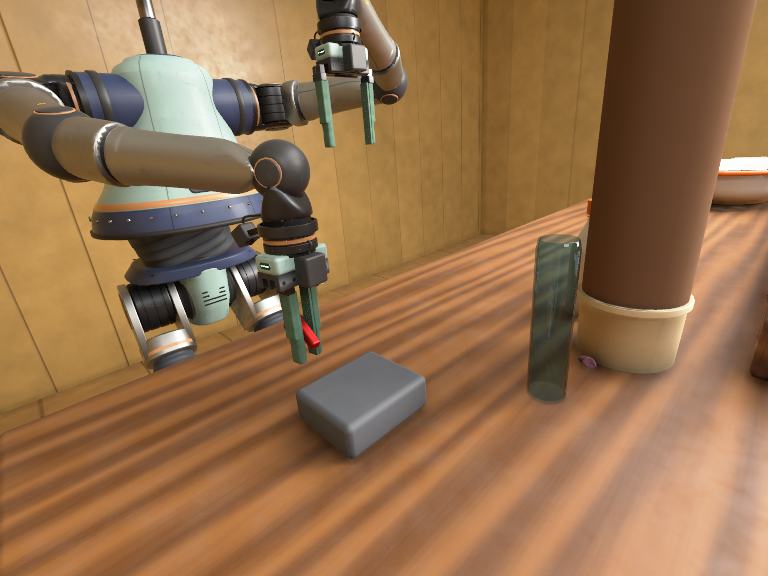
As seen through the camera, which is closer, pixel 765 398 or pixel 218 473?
pixel 218 473

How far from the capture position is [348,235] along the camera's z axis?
3.025 meters

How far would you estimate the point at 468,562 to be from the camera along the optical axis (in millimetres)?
281

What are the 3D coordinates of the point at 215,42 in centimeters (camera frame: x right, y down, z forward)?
(-93.6, -136.3, 209.5)

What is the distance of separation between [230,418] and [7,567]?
0.205 metres

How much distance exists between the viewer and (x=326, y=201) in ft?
9.233

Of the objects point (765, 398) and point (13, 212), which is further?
point (13, 212)

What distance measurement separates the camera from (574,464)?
35.6 centimetres

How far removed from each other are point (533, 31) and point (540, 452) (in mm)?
4022

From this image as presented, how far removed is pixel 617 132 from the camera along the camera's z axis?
41.2 centimetres

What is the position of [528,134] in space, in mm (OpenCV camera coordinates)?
(1396, -1483, 3645)

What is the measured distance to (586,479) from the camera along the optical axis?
0.339 metres

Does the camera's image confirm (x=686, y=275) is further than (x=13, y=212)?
No

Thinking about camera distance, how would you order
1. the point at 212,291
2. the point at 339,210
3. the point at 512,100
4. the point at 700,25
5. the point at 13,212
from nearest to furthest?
the point at 700,25
the point at 212,291
the point at 13,212
the point at 339,210
the point at 512,100

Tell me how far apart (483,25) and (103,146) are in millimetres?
4203

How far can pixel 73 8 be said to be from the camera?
168.1 centimetres

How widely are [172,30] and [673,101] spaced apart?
7.834 feet

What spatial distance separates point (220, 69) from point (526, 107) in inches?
107.89

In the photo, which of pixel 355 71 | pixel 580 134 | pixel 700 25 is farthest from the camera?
pixel 580 134

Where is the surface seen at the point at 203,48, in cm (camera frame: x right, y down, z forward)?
(-98.6, -130.8, 206.1)

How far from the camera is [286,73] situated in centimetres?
240.8

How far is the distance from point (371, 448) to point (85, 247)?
212.8cm

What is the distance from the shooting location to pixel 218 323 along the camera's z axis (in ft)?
7.978
